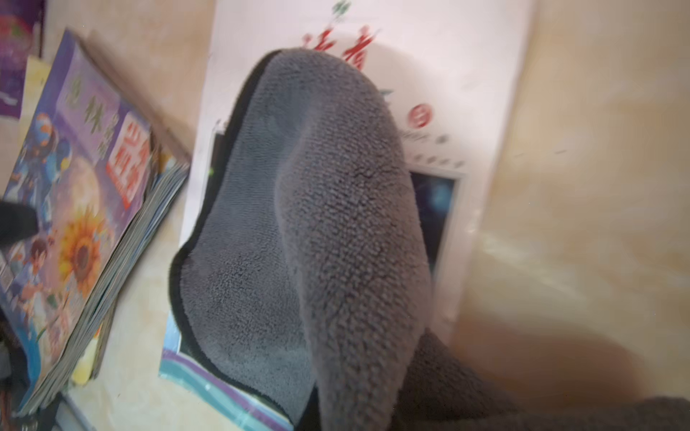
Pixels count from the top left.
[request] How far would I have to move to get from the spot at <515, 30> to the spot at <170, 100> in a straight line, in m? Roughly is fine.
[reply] 0.23
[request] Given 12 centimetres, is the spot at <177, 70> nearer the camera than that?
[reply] no
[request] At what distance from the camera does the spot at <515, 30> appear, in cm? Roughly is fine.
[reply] 12
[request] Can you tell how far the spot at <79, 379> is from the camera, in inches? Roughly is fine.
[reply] 9
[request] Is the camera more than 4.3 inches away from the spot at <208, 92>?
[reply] yes
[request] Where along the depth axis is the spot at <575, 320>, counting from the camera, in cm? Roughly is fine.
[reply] 11
